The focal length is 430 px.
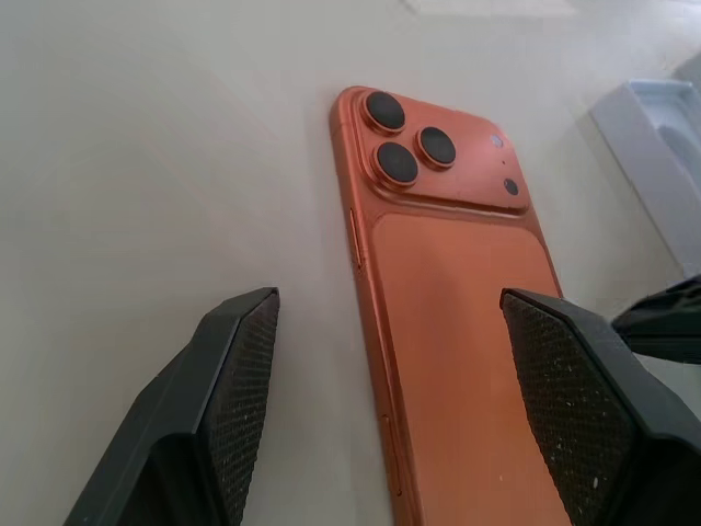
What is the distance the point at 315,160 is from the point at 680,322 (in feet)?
0.404

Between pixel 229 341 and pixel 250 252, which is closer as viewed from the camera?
pixel 229 341

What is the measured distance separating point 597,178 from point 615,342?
16.9cm

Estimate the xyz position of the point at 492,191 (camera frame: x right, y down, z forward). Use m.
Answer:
(0.048, -0.025, 0.148)

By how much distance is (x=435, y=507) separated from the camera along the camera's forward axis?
0.094m

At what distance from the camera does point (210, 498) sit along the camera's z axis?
2.43 inches

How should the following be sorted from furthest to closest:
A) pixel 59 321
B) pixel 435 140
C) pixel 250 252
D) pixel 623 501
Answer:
1. pixel 435 140
2. pixel 250 252
3. pixel 59 321
4. pixel 623 501

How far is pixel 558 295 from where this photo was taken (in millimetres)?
150

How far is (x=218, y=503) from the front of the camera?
0.063 metres

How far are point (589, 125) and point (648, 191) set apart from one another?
45 mm

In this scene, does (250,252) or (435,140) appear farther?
(435,140)

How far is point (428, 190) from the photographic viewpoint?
0.132m

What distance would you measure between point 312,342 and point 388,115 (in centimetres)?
7.4

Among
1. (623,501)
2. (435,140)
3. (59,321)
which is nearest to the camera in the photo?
(623,501)

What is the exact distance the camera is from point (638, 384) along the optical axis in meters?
0.061

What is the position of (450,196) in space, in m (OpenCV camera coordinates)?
(0.031, -0.021, 0.136)

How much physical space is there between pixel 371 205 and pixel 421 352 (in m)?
0.042

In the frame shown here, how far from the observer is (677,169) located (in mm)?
208

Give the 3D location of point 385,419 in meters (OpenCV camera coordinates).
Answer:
(0.008, 0.036, 0.102)

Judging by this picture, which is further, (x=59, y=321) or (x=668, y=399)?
(x=59, y=321)

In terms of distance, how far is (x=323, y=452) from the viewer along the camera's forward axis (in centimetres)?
9.6

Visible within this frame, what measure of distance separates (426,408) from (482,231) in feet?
0.208

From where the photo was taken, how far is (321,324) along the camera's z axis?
10.8 cm
